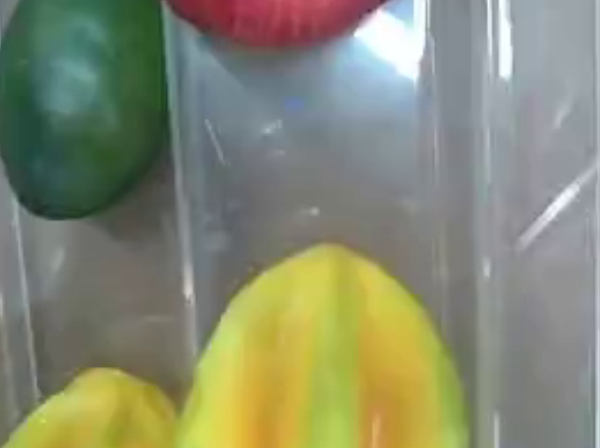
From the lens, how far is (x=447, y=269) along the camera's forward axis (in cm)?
35.7

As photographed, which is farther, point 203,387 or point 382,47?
point 382,47

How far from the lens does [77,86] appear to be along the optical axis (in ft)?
0.874

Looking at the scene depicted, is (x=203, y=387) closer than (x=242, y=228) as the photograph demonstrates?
Yes

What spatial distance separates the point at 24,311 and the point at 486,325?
189 mm

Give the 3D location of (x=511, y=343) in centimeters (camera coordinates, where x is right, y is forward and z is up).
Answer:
(8.7, 36.1, -4.9)

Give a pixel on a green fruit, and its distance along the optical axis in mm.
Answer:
(74, 93), 267 mm

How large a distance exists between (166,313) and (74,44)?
0.440 feet

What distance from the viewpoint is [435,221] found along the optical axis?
35.4 centimetres

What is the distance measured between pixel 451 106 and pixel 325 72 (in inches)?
2.01

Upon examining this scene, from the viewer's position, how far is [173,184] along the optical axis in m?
0.356

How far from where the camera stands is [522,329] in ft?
1.181

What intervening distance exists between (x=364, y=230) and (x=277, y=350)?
5.74 inches

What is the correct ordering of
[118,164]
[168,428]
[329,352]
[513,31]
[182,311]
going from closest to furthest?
[329,352] < [118,164] < [168,428] < [513,31] < [182,311]

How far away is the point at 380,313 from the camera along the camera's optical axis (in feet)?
0.719

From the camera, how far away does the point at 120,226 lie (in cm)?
35.9

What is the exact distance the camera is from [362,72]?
0.346 metres

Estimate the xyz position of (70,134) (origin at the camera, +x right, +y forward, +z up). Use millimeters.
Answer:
(-69, 269, 27)
